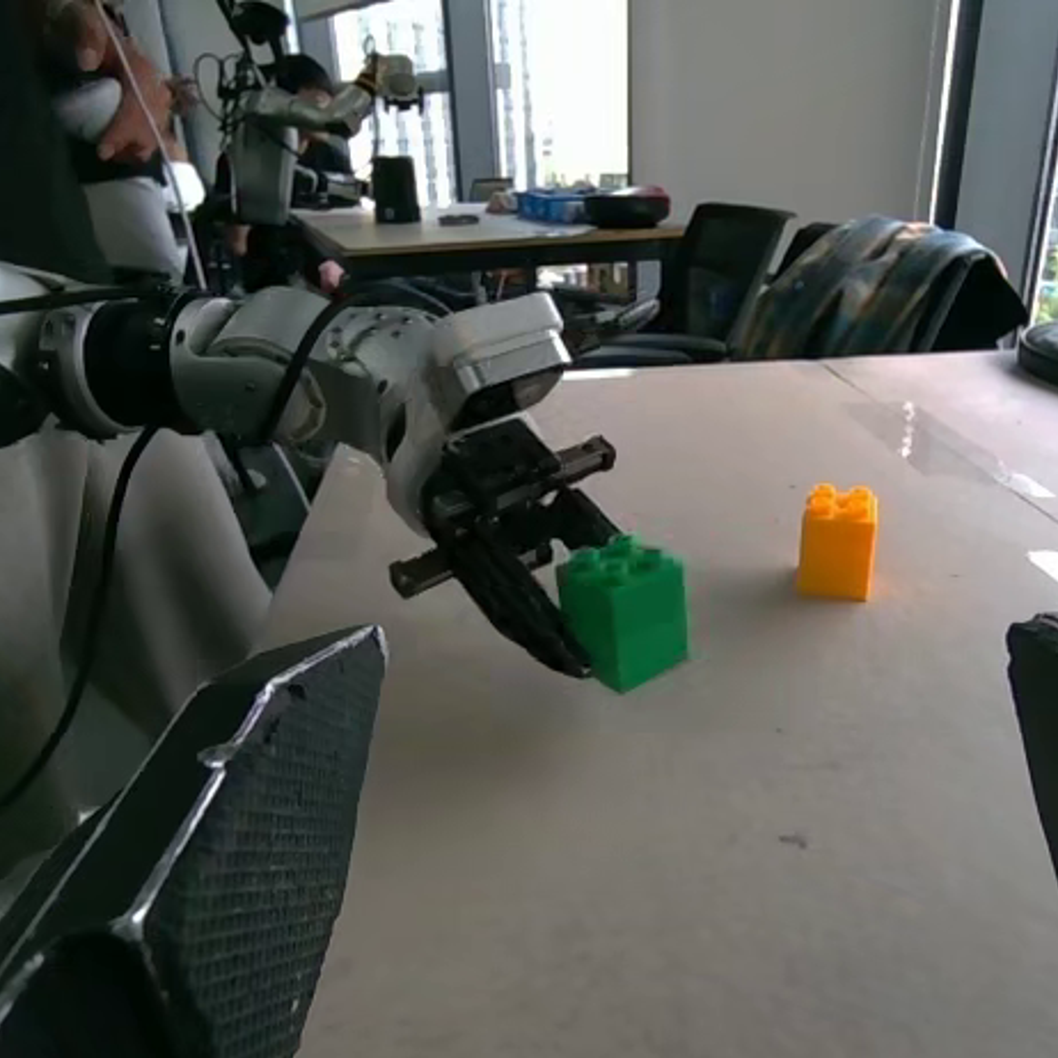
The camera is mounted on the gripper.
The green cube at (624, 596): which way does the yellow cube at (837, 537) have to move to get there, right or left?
left
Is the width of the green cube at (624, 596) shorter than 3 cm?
no
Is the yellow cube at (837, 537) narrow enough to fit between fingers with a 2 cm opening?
no
